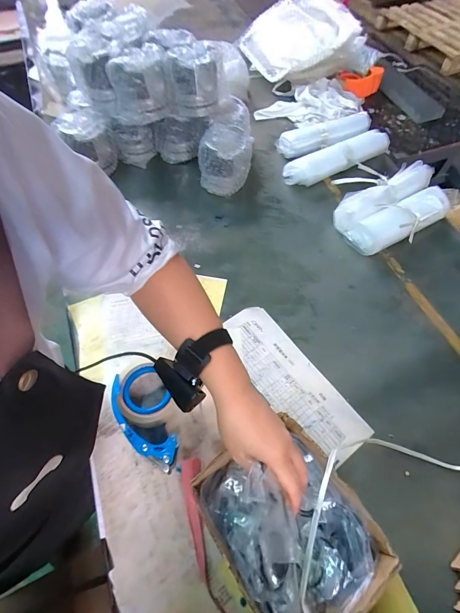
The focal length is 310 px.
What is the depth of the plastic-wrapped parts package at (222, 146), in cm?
76.3
